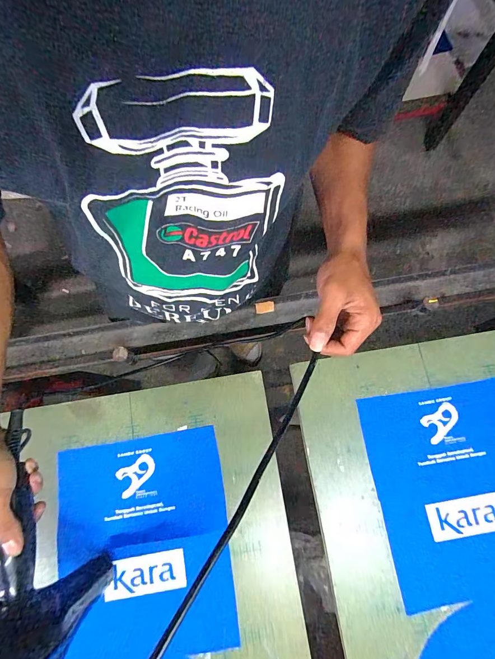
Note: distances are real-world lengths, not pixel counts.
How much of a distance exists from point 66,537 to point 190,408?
263 mm

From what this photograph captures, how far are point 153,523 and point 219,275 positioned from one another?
1.331 feet

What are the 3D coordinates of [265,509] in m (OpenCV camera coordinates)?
(0.027, 0.280, 0.498)

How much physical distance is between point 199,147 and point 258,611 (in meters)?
0.597

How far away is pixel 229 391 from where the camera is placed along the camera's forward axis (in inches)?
21.05

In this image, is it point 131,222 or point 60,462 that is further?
point 60,462

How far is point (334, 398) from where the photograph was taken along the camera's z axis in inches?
20.99

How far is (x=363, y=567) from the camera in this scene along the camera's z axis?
1.588 feet

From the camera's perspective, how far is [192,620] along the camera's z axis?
46.6 cm

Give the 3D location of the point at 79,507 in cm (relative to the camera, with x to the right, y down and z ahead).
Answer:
(-26.2, 27.7, 49.9)

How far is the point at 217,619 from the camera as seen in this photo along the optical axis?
46.8cm

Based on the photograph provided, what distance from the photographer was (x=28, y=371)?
0.540m

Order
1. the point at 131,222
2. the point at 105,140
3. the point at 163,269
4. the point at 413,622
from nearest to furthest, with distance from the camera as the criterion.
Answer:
the point at 105,140 < the point at 131,222 < the point at 163,269 < the point at 413,622

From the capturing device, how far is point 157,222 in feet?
0.906

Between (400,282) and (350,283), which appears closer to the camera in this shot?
(350,283)

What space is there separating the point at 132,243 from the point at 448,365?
0.530 metres

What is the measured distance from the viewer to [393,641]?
460 mm

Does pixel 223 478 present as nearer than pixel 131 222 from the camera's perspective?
No

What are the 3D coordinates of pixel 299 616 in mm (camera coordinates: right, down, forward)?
(77, 420, 468)

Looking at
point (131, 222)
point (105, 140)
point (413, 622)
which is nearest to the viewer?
point (105, 140)

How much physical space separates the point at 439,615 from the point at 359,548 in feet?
0.455

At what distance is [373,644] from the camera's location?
1.503 feet

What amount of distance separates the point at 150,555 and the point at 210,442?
18.3cm
